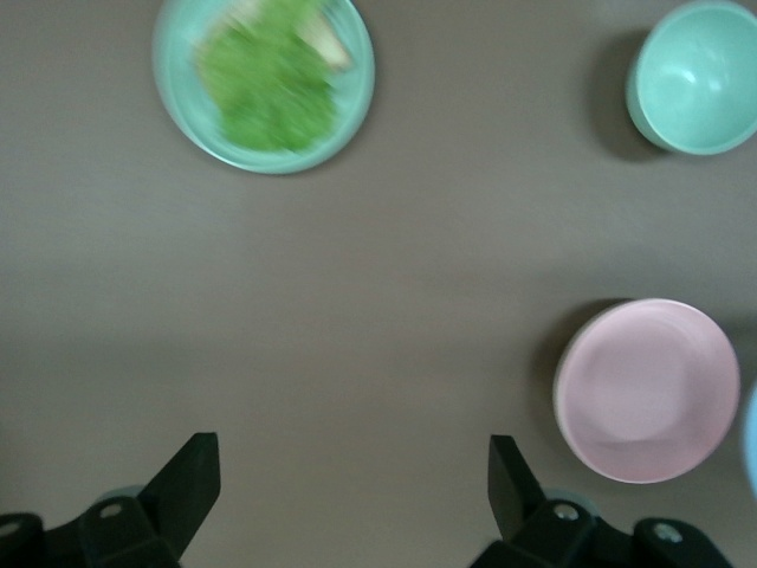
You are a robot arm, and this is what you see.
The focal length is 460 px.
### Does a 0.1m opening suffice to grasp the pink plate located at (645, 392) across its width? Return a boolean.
False

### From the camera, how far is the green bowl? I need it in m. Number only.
0.459

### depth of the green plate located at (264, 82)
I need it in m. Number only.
0.427

